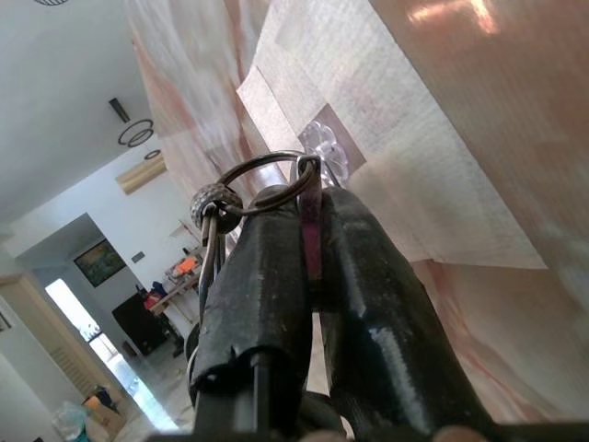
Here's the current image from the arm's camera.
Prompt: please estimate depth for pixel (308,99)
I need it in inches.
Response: 4.3 in.

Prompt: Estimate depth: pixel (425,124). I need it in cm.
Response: 7.6 cm.

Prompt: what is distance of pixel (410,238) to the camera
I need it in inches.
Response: 3.9 in.

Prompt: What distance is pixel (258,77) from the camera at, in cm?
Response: 13.7 cm.

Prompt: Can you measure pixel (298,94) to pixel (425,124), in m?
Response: 0.049 m.

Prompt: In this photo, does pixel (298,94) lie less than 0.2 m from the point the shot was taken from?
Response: Yes.

